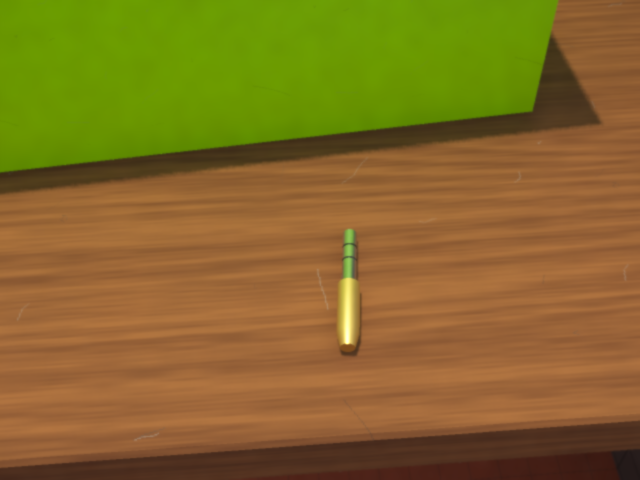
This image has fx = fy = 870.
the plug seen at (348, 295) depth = 364 mm
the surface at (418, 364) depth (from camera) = 353 mm
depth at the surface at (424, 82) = 425 mm
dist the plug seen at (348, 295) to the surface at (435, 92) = 125 mm
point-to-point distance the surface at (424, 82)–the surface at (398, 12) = 45 mm
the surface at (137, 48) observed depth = 383 mm
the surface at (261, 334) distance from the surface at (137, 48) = 137 mm
